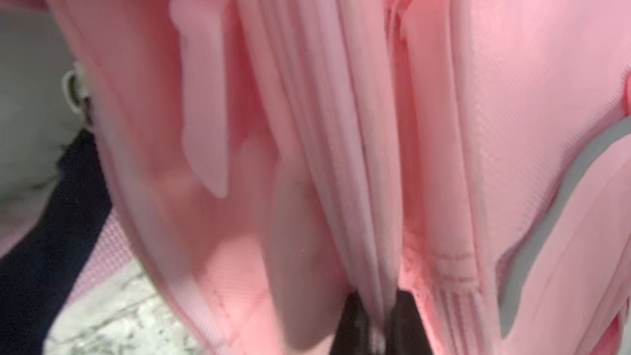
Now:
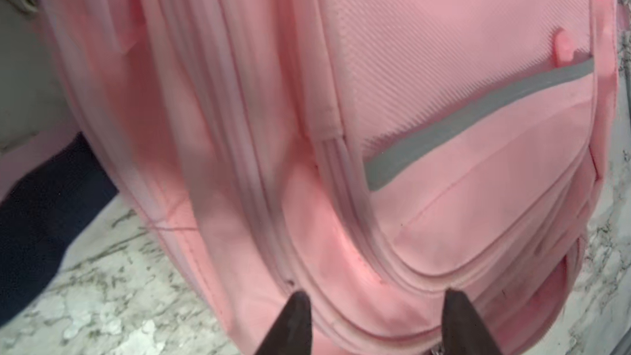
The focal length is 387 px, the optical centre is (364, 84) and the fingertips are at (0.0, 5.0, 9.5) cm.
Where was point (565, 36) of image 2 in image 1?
out of view
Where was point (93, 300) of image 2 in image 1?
out of view
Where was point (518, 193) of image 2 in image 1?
[598, 269]
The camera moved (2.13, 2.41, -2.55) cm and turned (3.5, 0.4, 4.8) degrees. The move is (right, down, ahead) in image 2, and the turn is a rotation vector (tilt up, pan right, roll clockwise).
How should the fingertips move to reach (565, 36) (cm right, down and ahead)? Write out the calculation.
Match in image 1: out of view, so can't triangulate
Depth by eye: about 21.6 cm
Right of the camera: about 11.2 cm
Down from the camera: about -2.5 cm
From the fingertips = (right, down, depth) - fingertips = (11.2, -2.5, 21.6) - (0.0, 5.0, 9.5) = (11.2, -7.5, 12.1) cm
Between the fingers? no
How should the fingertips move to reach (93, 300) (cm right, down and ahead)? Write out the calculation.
Match in image 1: out of view, so can't triangulate
Depth by eye: about 13.8 cm
Right of the camera: about -9.7 cm
Down from the camera: about 7.2 cm
From the fingertips = (right, down, depth) - fingertips = (-9.7, 7.2, 13.8) - (0.0, 5.0, 9.5) = (-9.7, 2.2, 4.3) cm
Between the fingers? no
